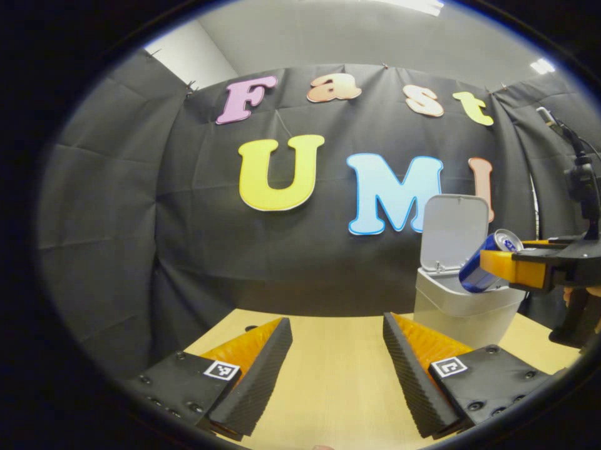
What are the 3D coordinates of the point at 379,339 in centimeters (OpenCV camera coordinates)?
(23.6, 42.1, 50.7)

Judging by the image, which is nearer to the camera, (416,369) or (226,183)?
(416,369)

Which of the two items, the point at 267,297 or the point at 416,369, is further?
the point at 267,297

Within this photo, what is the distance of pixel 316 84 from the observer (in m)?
0.715

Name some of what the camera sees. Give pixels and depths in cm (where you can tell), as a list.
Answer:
- can (475, 272)
- worktop (335, 368): 39.1 cm
- white garbage bin (466, 306): 21.4 cm

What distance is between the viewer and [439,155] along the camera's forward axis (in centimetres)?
61.6

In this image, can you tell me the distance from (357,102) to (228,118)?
0.592 meters

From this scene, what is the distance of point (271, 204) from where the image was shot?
0.722 meters

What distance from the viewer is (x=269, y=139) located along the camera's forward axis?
0.739 m

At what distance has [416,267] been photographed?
0.628 meters

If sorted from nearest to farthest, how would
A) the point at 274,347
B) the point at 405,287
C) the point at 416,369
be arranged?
the point at 416,369, the point at 274,347, the point at 405,287

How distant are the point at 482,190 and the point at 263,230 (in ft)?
3.034

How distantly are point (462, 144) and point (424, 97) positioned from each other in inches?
12.21

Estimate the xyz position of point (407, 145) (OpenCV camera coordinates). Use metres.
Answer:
(0.399, -0.361, 0.640)

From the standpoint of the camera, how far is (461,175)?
59.9 centimetres

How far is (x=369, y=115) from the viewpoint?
0.667 meters

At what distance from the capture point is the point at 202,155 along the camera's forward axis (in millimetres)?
794

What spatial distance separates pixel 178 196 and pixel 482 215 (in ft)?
3.817
